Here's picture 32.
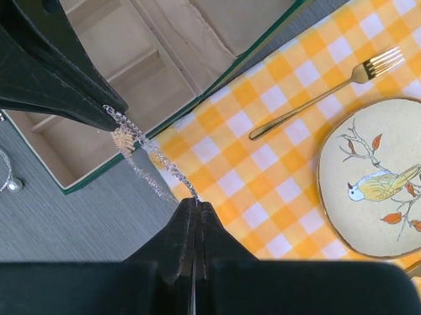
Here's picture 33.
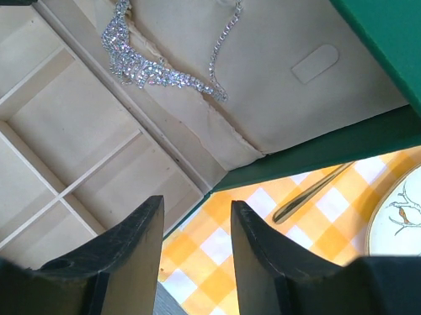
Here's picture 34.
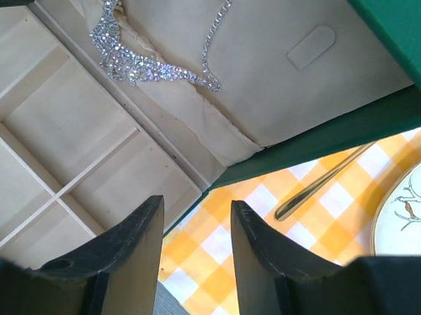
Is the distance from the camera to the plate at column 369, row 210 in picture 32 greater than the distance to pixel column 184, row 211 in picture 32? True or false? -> True.
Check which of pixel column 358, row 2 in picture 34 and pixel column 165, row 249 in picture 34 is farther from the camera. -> The more distant is pixel column 165, row 249 in picture 34.
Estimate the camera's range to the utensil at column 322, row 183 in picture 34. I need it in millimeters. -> 306 millimetres or so.
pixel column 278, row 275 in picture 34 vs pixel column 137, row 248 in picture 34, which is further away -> Pixel column 137, row 248 in picture 34 lies farther out.
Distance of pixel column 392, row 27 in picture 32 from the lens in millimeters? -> Pixel column 392, row 27 in picture 32 sits about 423 millimetres away.
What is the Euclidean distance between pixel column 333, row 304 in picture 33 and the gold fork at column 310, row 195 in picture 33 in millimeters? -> My estimate is 280 millimetres.
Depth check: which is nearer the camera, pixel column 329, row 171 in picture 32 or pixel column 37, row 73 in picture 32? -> Pixel column 37, row 73 in picture 32.
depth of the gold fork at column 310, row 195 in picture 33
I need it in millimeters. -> It's roughly 311 millimetres from the lens.
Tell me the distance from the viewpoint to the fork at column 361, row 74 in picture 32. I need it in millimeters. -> 420 millimetres, roughly.
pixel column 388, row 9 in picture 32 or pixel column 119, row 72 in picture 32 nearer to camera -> Pixel column 119, row 72 in picture 32, by the look of it.
